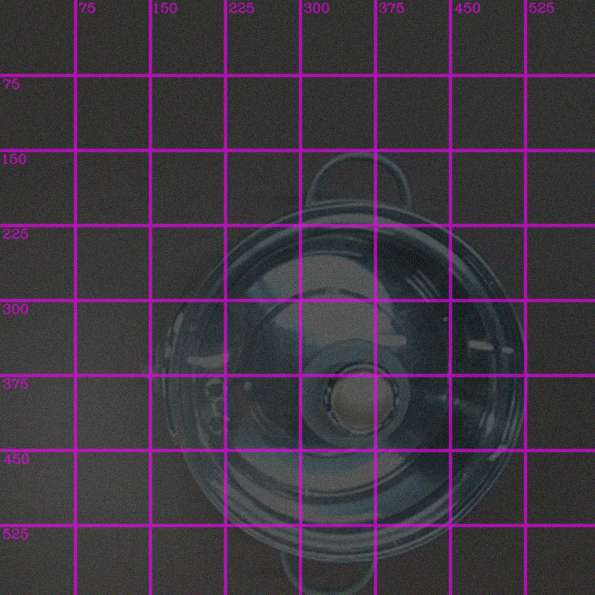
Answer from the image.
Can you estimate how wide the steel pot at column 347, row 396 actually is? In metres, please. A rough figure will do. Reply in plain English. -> Side to side, the width of the steel pot at column 347, row 396 is about 0.24m.
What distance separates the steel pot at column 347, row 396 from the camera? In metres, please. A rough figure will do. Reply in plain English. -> From the lens, the steel pot at column 347, row 396 is about 0.44m away.
